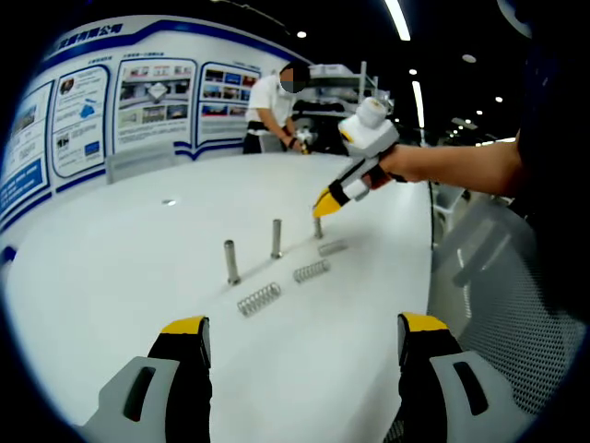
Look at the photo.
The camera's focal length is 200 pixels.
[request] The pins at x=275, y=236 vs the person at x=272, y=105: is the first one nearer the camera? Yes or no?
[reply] yes
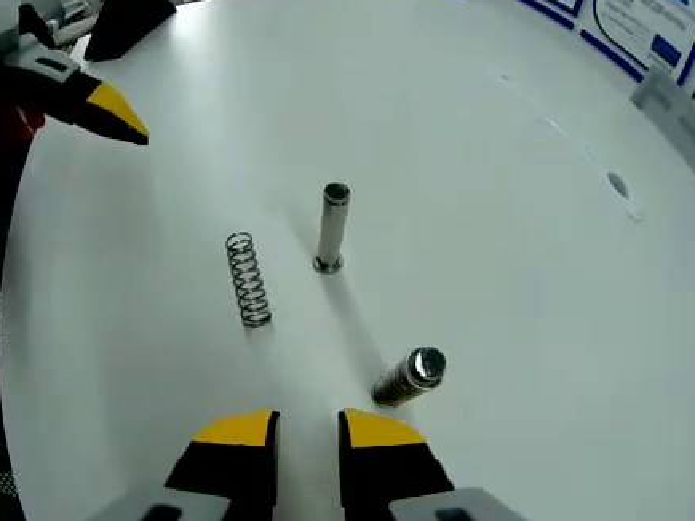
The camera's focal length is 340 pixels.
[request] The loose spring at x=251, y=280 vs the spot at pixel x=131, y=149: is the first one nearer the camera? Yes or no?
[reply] yes
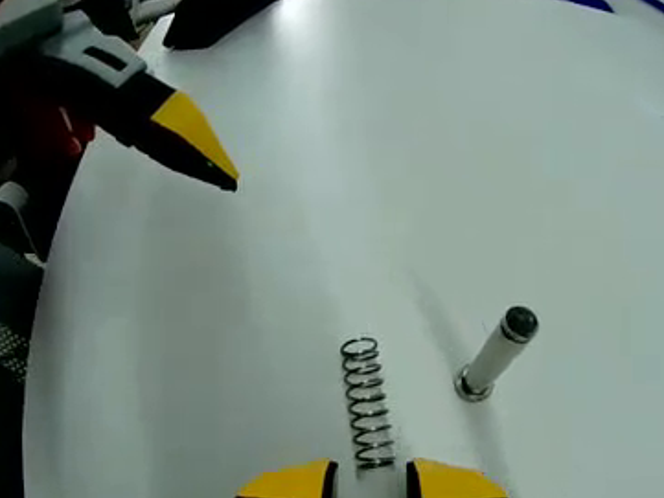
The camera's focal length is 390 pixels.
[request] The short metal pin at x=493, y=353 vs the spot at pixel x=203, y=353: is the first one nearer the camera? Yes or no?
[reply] yes
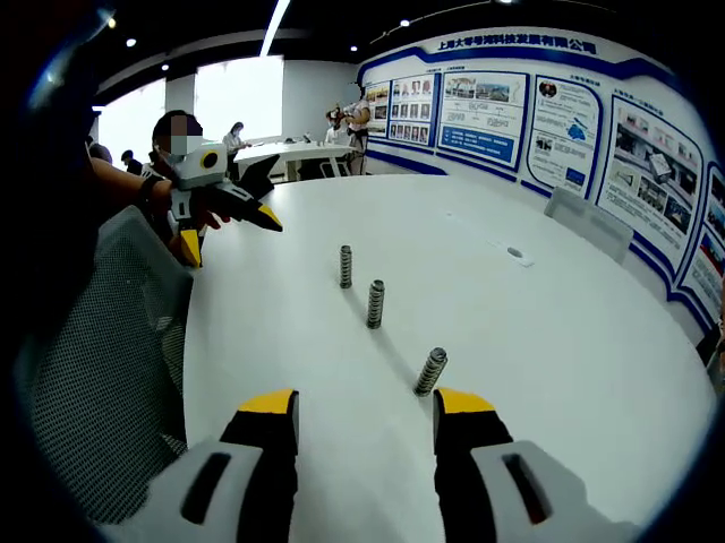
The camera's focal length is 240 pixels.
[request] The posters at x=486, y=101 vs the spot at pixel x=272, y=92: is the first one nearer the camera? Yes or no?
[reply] yes
